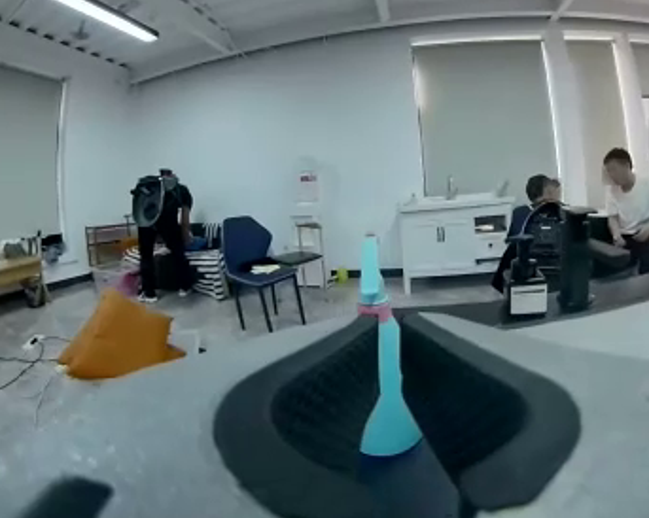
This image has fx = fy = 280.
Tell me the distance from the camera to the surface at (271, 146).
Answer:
320 cm
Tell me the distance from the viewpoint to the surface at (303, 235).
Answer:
288 cm
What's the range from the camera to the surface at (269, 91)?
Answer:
305 cm
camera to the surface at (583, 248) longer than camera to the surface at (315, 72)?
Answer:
nope
